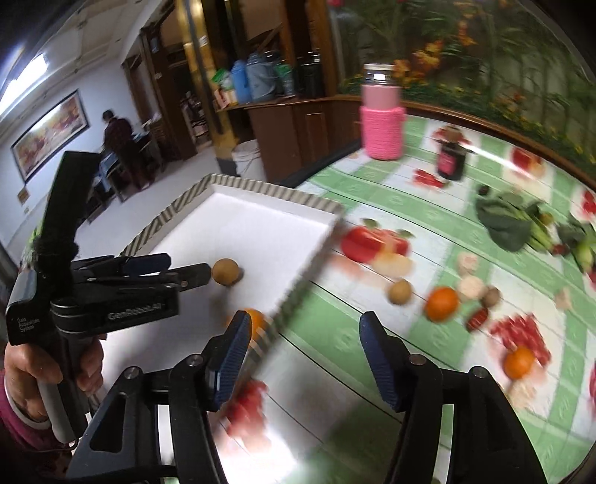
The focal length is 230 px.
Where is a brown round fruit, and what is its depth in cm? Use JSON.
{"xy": [225, 271], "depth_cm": 21.4}
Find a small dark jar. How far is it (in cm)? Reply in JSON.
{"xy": [451, 158], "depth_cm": 29.7}
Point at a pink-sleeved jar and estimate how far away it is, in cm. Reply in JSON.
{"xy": [381, 119], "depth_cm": 32.6}
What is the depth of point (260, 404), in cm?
15.0
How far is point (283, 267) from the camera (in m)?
0.237
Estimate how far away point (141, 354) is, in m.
0.178
